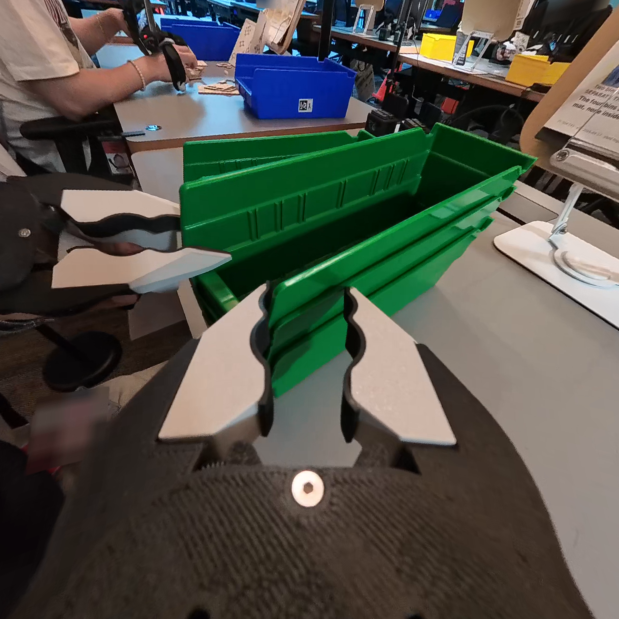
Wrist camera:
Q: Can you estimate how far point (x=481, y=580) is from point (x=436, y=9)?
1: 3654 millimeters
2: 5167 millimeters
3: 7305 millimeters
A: 3
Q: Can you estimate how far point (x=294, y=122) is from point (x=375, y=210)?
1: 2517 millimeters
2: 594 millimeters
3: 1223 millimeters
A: 2
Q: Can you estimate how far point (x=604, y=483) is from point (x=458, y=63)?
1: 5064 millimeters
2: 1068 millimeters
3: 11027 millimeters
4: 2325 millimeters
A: 4
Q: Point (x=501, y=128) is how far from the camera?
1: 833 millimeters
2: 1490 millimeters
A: 2
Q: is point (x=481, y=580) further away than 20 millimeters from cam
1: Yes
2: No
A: 1
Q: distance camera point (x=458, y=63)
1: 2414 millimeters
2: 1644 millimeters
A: 2
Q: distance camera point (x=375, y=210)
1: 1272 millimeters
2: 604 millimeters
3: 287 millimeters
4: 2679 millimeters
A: 3
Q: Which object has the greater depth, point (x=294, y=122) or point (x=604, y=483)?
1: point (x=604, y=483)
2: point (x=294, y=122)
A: 2
